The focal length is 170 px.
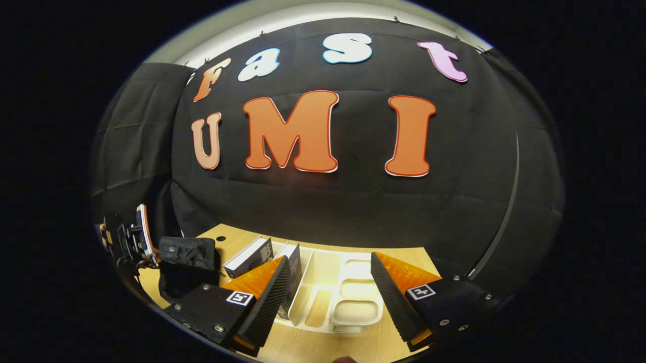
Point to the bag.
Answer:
[187, 259]

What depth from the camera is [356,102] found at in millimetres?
433

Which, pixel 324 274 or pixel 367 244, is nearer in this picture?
pixel 324 274

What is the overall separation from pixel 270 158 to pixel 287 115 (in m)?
0.186

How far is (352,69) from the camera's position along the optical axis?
394mm

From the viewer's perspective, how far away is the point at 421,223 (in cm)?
54.1

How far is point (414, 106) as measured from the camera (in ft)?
1.286

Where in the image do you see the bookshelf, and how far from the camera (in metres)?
(348, 303), 0.239 metres

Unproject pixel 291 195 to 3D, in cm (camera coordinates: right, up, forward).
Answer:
(-12.3, -4.3, 60.8)

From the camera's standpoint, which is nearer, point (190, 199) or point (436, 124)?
point (436, 124)

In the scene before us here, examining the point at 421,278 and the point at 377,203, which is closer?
the point at 421,278

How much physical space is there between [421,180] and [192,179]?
3.666ft

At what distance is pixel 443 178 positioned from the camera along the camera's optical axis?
45.7 centimetres

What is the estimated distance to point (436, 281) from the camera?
65 mm

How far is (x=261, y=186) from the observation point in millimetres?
623

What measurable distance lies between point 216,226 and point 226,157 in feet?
1.653

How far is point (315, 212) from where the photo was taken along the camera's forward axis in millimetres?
617

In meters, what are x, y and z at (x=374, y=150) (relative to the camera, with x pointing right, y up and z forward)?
(0.159, 0.125, 0.482)

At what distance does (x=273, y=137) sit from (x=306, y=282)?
0.562 meters
